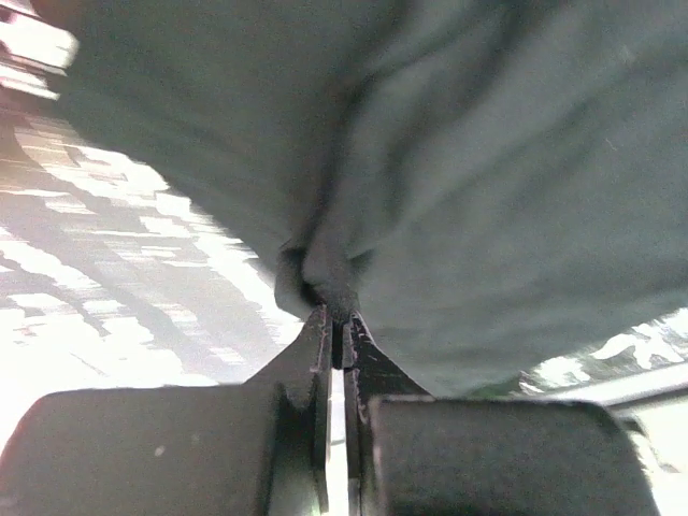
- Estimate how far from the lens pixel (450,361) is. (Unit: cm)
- Approximately 25.4 centimeters
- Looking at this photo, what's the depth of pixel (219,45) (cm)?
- Approximately 14.9 centimeters
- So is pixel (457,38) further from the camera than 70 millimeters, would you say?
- Yes
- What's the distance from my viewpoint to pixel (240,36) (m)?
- Approximately 0.146 meters
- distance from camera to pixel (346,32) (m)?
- Approximately 0.141 meters
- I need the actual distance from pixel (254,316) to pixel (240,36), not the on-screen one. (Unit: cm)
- Approximately 15.5 centimeters
